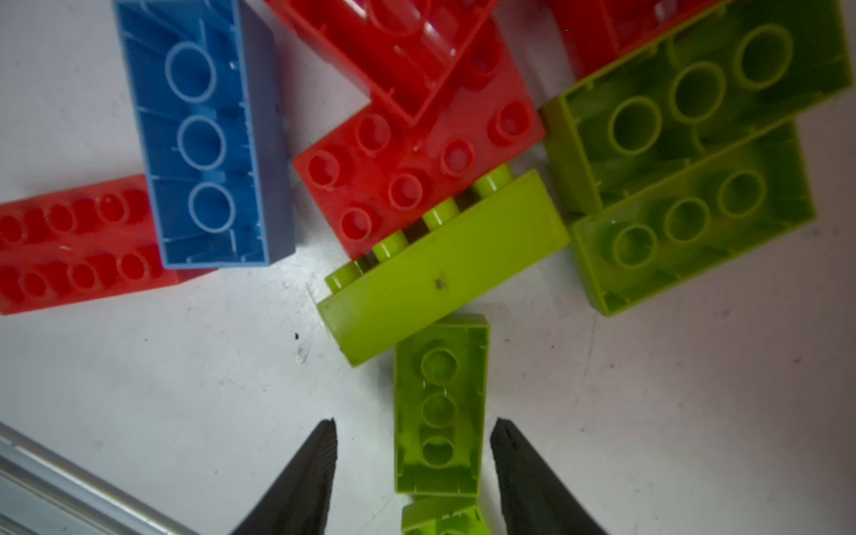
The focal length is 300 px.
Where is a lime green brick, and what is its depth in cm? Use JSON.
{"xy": [479, 244], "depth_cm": 7.6}
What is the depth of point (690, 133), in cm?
8.7
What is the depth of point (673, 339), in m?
0.114
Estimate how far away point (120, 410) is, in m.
0.125
